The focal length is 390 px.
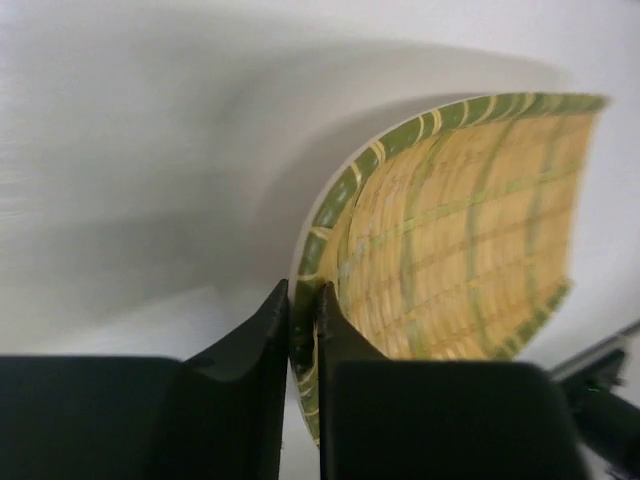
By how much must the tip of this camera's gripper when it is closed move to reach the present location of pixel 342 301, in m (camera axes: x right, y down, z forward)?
(0.016, 0.009, 0.024)

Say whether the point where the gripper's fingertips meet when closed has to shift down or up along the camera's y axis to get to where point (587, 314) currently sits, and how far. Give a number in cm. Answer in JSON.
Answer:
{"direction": "down", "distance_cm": 4.8}

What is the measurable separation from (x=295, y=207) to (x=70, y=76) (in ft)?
0.274

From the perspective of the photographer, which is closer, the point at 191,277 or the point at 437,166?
the point at 191,277

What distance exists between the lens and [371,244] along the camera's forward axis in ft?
0.588

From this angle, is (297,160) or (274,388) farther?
(297,160)

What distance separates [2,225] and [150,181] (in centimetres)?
4.1

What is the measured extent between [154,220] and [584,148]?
0.857 ft

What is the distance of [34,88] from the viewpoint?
10.3 centimetres

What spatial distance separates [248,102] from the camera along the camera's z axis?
5.25 inches

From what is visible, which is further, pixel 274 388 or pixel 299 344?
pixel 299 344

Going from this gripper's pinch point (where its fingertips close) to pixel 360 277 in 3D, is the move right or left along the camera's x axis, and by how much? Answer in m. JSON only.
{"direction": "right", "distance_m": 0.024}

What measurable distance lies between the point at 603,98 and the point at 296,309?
0.244 metres

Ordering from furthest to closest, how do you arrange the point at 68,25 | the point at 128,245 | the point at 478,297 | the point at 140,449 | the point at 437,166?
the point at 478,297
the point at 437,166
the point at 128,245
the point at 68,25
the point at 140,449

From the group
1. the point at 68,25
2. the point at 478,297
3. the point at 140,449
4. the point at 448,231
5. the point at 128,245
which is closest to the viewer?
the point at 140,449

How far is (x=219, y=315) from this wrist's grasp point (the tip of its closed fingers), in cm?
3.7

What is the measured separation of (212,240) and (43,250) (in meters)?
0.052

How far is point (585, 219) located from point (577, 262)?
38 mm

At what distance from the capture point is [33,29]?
99 mm

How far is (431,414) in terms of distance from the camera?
0.031 metres

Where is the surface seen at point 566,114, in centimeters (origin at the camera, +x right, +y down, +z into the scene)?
(13.8, -7.3, 21.8)

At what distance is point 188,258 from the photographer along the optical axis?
0.141 m

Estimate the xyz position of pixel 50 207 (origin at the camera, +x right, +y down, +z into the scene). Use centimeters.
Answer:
(-7.9, -1.1, 11.4)

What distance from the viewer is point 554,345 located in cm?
34.0

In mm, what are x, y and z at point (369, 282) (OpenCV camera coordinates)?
(23, 18, 184)

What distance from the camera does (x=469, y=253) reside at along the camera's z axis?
0.736 feet

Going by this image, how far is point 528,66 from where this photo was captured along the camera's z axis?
199 millimetres
